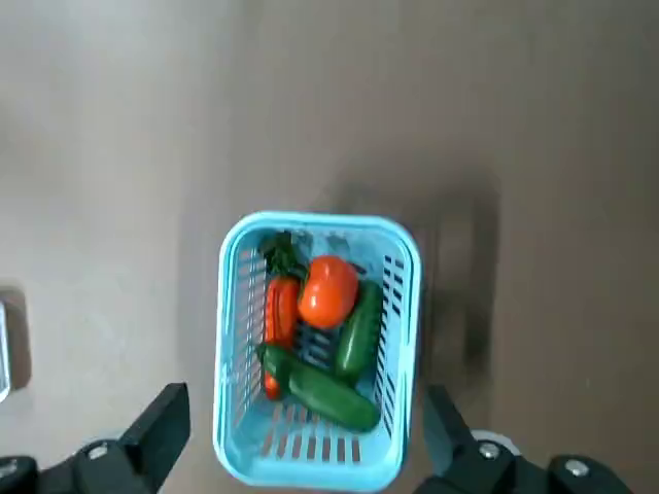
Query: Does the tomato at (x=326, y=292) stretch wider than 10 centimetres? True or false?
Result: false
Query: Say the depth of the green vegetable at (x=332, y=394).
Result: about 47.4 centimetres
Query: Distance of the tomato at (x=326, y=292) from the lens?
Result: about 46.5 centimetres
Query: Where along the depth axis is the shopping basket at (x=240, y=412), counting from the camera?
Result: about 45.0 centimetres
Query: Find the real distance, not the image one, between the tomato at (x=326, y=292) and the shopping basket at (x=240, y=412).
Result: about 16.7 centimetres
